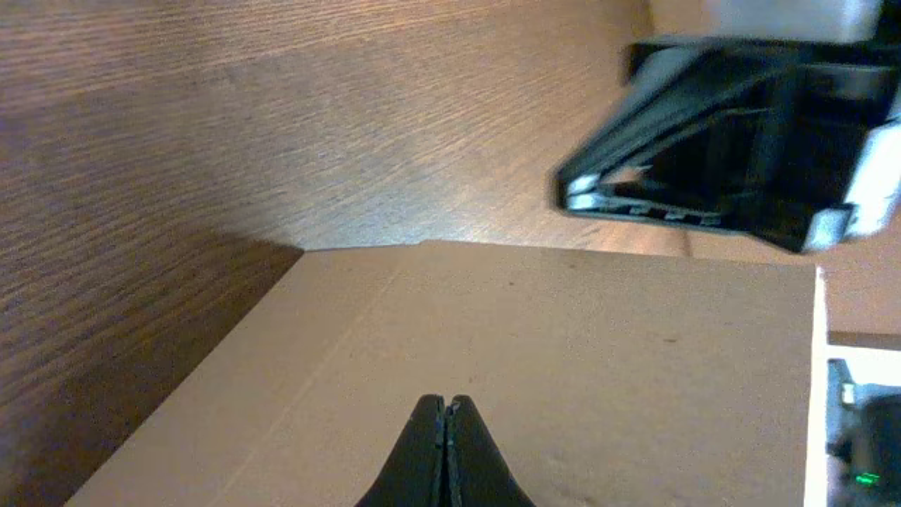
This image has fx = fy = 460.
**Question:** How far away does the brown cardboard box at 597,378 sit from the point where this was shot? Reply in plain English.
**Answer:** Roughly 11.9 centimetres from the viewpoint.

